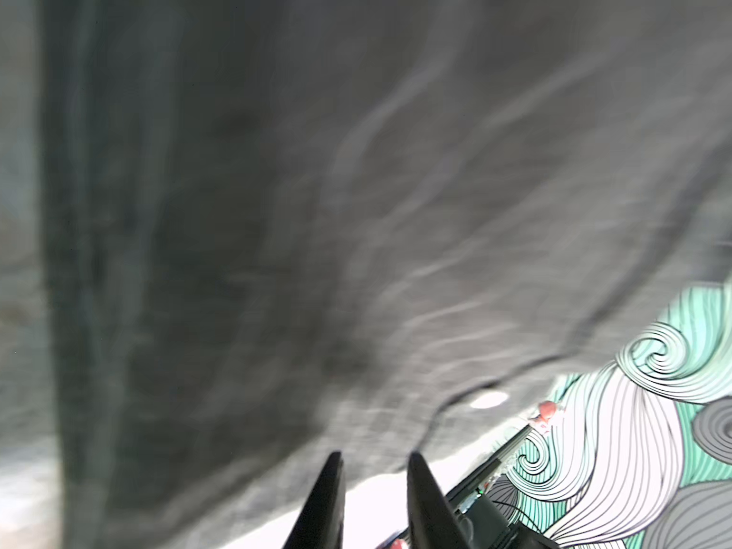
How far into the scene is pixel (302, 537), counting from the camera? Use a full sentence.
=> Pixel (302, 537) has a depth from the camera of 62 mm.
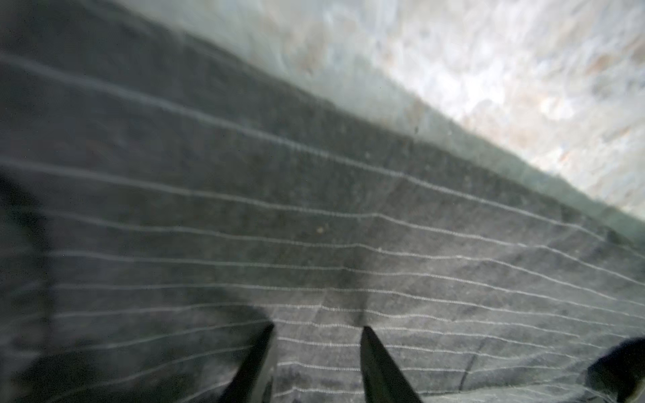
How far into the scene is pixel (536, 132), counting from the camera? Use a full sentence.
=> Pixel (536, 132) has a depth from the camera of 82 mm.
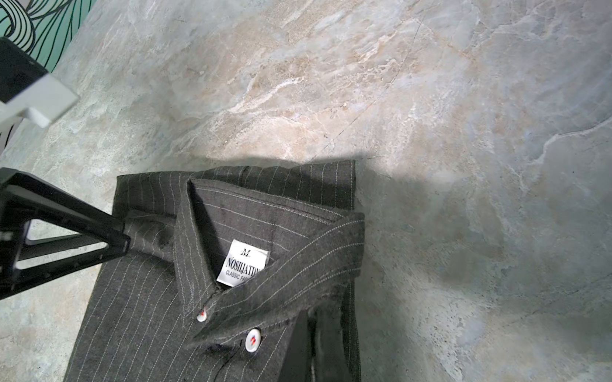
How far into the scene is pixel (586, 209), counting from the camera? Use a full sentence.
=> Pixel (586, 209) has a depth from the camera of 151 mm.
